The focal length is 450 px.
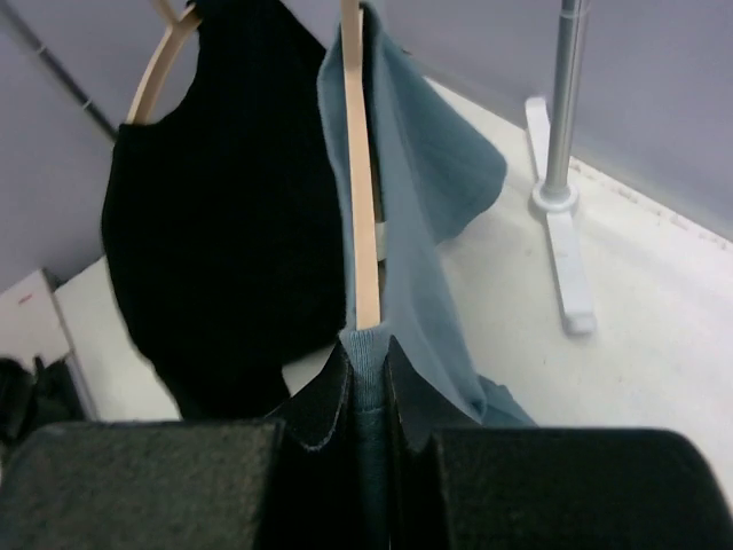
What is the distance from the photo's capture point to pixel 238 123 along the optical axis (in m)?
0.45

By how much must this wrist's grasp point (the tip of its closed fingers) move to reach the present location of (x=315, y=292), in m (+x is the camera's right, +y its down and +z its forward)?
(-0.064, -0.006, 0.344)

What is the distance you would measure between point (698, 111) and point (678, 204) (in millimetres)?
110

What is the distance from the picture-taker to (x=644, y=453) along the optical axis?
1.30 inches

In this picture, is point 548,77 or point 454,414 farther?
point 548,77

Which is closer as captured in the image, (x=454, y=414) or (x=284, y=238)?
(x=454, y=414)

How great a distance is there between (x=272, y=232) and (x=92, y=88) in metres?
0.38

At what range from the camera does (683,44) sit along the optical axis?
0.46m

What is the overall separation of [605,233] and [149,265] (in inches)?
19.65

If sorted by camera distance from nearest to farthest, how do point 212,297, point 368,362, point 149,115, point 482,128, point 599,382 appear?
point 368,362, point 149,115, point 212,297, point 599,382, point 482,128

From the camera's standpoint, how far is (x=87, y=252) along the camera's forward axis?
75.3cm

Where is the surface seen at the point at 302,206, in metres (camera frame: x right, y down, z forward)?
(-0.083, -0.086, 0.514)

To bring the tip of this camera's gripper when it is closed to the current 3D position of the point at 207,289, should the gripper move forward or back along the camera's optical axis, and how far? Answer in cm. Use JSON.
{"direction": "forward", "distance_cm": 24.3}

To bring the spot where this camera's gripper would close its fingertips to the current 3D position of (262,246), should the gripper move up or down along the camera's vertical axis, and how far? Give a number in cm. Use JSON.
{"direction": "up", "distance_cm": 5.3}

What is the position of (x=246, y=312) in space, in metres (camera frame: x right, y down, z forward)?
(-0.124, 0.029, 0.434)

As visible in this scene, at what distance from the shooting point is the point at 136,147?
1.098 feet

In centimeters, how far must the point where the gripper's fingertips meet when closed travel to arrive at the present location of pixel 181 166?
30.0

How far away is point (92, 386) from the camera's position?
590mm

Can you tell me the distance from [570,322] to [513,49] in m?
0.41

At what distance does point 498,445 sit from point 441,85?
2.684 ft

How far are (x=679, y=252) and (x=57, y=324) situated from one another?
2.727 ft

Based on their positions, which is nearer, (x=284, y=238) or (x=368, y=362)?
(x=368, y=362)

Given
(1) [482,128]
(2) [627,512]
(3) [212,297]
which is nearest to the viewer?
(2) [627,512]

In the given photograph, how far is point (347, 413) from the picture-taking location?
8.6 cm

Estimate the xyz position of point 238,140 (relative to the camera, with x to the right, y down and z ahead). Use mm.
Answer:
(-135, -140, 443)

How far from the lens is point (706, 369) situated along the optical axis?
17.43 inches

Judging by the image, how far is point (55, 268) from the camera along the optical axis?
735mm
